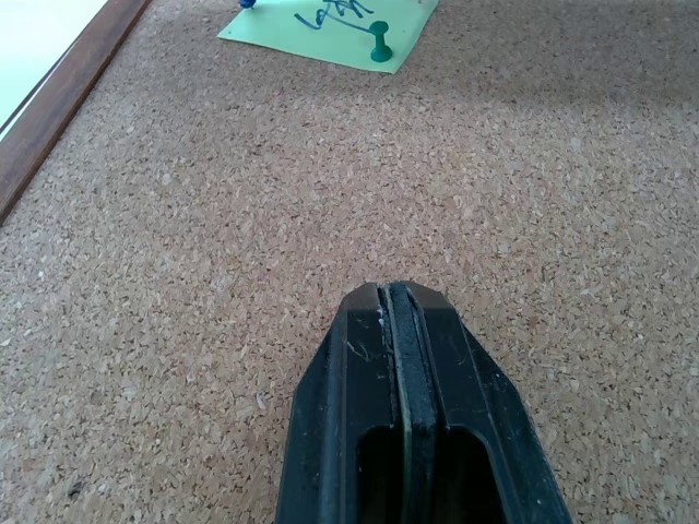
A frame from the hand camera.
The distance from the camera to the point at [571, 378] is 9 centimeters.
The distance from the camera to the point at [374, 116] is 14 centimeters.
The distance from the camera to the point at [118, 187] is 13 centimeters.
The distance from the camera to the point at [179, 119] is 15 centimeters.
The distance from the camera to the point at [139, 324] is 11 centimeters.
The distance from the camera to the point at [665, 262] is 11 centimeters.
